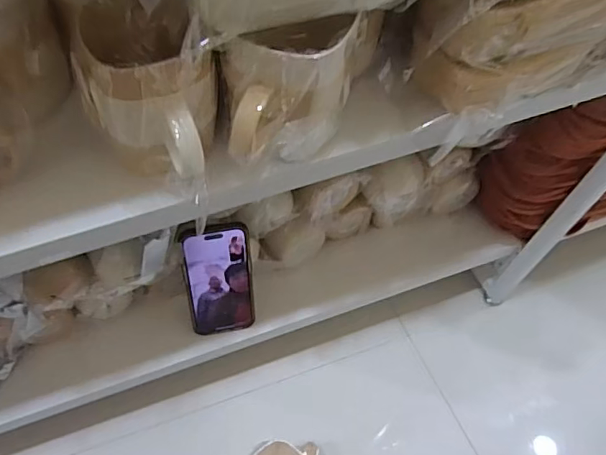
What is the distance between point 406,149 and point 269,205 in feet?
0.615

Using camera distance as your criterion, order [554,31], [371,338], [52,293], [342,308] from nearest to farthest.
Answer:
1. [554,31]
2. [52,293]
3. [342,308]
4. [371,338]

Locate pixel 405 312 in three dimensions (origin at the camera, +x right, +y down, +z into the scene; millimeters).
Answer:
(145, 128, 806)

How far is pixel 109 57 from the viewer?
354mm

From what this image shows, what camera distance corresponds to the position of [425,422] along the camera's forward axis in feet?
2.388

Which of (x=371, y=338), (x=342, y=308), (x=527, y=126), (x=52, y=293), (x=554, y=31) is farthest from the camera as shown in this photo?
(x=371, y=338)

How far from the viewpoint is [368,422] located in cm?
73.4

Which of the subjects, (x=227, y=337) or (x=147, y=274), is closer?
(x=147, y=274)

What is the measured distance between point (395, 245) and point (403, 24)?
35.2cm

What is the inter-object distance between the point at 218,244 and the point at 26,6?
28.7 centimetres

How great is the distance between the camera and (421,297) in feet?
2.664

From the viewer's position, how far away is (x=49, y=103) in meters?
0.389

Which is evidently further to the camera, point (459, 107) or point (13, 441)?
point (13, 441)

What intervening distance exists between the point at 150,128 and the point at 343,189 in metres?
0.322

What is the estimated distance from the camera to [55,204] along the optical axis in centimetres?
40.8

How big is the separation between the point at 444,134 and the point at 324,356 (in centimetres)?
42.6

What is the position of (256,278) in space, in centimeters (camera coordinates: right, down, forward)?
(-6.0, 6.5, 65.8)

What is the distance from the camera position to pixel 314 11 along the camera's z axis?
0.321m

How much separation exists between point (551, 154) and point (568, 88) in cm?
15.5

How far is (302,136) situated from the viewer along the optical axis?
1.205 ft

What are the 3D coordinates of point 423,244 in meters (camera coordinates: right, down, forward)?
(0.159, 0.026, 0.764)

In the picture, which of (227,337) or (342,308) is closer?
(227,337)

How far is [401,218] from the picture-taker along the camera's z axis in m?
0.729
